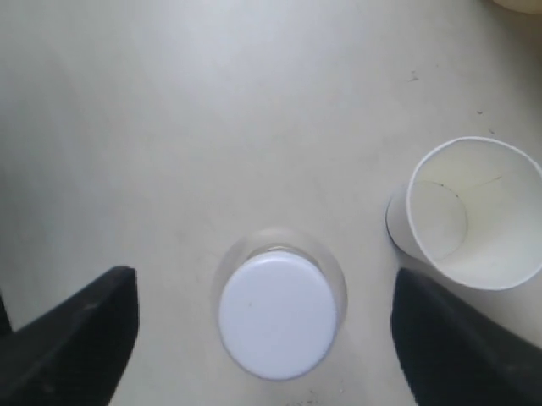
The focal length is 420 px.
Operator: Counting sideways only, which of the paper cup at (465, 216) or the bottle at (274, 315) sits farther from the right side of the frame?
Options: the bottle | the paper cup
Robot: the bottle
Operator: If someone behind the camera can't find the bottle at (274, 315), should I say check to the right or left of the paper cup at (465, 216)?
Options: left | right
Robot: left
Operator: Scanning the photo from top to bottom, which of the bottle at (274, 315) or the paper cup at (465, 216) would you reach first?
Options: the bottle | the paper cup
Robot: the paper cup
